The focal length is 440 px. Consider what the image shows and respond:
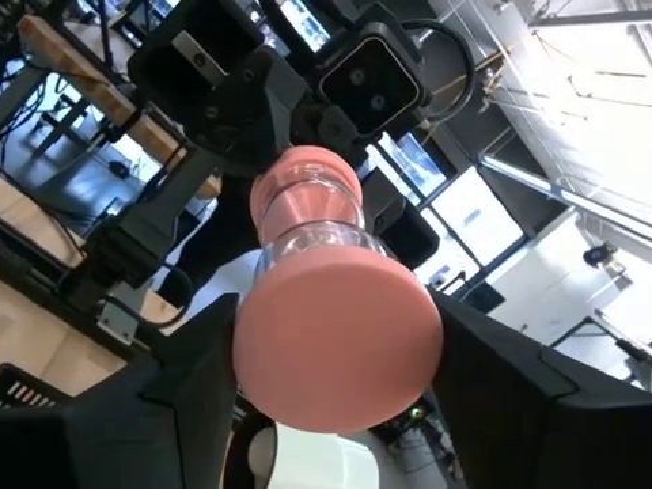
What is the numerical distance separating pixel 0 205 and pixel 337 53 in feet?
1.771

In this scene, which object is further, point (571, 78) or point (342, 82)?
point (571, 78)

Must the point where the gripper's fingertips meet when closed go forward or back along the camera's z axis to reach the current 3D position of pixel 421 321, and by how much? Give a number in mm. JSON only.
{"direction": "back", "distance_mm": 19}

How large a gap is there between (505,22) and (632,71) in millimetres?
1087

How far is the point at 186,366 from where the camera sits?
68 mm

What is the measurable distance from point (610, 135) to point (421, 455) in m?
2.945

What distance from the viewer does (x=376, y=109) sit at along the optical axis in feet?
0.820

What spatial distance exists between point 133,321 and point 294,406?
549 mm

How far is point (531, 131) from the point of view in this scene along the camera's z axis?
442.3cm

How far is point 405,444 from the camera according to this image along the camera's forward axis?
339.0cm

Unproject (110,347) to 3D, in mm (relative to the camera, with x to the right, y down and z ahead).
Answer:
(-270, 129, 538)

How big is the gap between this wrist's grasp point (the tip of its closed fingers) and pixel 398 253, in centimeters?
16.6

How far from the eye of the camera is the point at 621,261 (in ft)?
15.175

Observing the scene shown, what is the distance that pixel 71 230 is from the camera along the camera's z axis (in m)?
0.640

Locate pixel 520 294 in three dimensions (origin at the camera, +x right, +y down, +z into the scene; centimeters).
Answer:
(196.6, 50.2, 461.7)

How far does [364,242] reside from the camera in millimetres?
98

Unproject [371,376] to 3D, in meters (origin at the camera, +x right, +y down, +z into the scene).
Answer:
(0.009, 0.028, 0.094)

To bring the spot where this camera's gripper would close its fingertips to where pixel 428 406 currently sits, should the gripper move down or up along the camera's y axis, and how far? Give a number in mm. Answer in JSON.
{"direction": "down", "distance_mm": 1140}

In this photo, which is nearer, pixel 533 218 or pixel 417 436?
pixel 417 436

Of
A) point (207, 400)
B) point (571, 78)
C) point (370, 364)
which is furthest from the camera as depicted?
point (571, 78)

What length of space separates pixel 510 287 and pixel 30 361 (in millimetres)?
4761

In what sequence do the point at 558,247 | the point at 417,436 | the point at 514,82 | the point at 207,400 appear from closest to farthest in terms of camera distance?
the point at 207,400 → the point at 417,436 → the point at 514,82 → the point at 558,247

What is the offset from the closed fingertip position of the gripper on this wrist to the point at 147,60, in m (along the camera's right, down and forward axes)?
(-0.089, -0.105, 0.095)

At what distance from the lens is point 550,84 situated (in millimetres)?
3930

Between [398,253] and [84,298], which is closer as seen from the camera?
[398,253]

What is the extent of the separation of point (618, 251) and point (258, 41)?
5387mm

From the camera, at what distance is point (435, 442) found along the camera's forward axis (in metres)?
3.208
